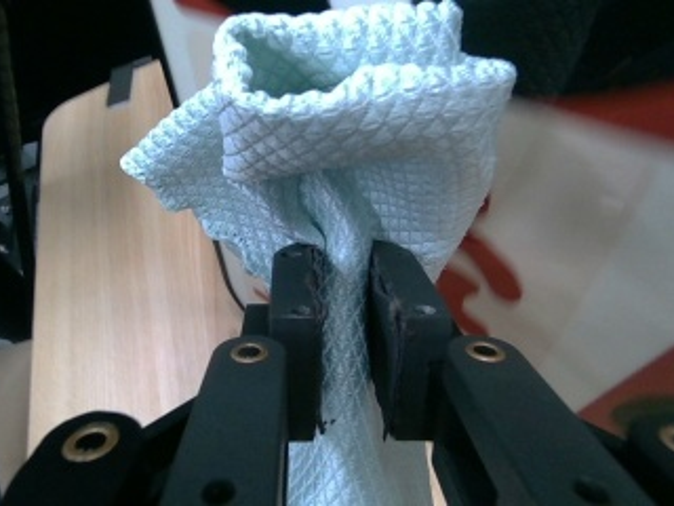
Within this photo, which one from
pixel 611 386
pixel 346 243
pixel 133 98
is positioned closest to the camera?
pixel 346 243

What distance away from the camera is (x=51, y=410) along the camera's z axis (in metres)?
0.241

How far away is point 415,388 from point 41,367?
0.262 metres

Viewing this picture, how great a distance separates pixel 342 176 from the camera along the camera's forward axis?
9.1 cm

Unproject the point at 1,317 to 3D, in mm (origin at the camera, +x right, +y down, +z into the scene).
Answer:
(-290, 56, 372)

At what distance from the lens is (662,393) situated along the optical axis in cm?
10.9

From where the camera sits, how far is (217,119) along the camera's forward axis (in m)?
0.081

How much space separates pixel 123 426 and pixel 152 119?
0.327 metres

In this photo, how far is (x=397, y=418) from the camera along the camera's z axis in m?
0.078

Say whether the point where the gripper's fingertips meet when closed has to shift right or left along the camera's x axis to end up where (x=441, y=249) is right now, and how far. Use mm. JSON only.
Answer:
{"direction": "right", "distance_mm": 21}

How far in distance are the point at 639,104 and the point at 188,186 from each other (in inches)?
3.26

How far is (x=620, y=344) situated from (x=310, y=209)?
0.076 meters

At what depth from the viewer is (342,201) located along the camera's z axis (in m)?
0.092

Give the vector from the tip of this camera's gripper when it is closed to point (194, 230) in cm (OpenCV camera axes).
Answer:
(-8.8, -2.0, 16.5)

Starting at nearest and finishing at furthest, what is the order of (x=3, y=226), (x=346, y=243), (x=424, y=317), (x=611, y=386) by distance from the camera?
(x=424, y=317) < (x=346, y=243) < (x=611, y=386) < (x=3, y=226)

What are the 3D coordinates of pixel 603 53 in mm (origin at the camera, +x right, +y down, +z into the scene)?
(42, -32, 76)

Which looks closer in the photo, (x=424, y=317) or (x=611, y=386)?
(x=424, y=317)

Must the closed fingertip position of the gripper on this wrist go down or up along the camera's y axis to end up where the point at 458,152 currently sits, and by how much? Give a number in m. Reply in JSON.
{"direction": "up", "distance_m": 0.023}

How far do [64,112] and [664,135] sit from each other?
1.353ft

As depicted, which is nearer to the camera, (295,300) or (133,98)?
(295,300)

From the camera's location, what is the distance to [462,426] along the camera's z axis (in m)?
0.067

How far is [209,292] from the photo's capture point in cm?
25.5

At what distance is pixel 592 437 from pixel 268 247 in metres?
0.071

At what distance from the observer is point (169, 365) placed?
0.239m

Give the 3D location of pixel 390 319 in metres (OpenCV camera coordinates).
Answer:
(0.009, 0.011, 0.077)

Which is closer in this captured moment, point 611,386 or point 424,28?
point 424,28

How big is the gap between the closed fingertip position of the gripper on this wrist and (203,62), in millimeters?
80
